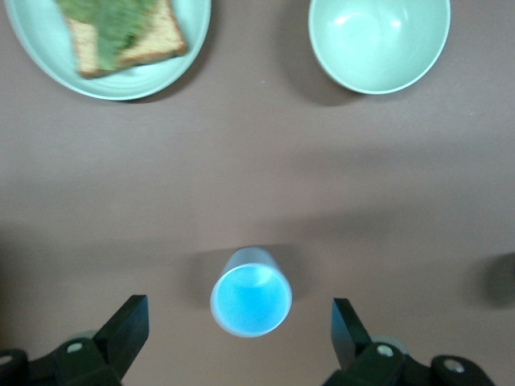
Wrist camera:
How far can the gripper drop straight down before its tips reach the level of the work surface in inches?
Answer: 8.6 inches
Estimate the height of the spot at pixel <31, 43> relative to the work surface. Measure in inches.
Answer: 0.8 inches
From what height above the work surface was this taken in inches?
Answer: 14.6 inches
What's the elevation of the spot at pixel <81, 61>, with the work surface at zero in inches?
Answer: 0.9 inches
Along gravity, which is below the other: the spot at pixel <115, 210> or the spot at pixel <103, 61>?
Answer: The spot at pixel <115, 210>
